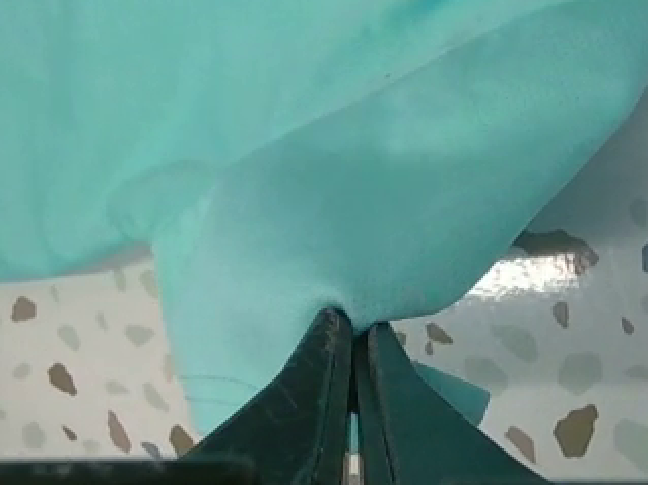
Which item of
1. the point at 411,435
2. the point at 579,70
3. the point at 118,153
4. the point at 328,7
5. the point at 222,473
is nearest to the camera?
the point at 222,473

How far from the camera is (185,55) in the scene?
299mm

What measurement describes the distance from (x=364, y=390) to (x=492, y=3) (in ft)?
0.512

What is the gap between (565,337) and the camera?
24.5 cm

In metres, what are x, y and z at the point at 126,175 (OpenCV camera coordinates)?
(-0.079, -0.027, 0.326)

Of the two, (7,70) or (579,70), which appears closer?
(579,70)

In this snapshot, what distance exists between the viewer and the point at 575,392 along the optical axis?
247 millimetres

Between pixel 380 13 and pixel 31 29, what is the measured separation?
0.170 metres

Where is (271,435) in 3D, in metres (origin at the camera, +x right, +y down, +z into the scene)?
(-0.006, 0.021, 0.088)

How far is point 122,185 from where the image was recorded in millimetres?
327

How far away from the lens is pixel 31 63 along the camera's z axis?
1.137ft

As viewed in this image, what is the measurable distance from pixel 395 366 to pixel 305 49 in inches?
6.89

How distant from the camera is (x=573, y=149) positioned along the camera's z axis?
0.200 m

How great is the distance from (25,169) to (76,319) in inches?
2.82

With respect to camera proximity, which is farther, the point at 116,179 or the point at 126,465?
the point at 116,179

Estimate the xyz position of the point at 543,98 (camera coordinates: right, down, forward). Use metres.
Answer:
(0.055, -0.036, 0.199)

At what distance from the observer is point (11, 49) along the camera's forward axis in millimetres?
351

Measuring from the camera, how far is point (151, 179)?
1.041 feet

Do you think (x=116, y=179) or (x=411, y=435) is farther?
(x=116, y=179)

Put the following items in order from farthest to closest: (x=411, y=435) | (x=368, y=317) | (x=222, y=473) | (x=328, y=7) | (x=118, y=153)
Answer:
(x=118, y=153) > (x=328, y=7) > (x=368, y=317) > (x=411, y=435) > (x=222, y=473)

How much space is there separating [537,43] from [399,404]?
0.136 metres

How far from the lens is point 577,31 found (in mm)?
198

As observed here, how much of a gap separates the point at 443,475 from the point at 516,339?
7.29 inches
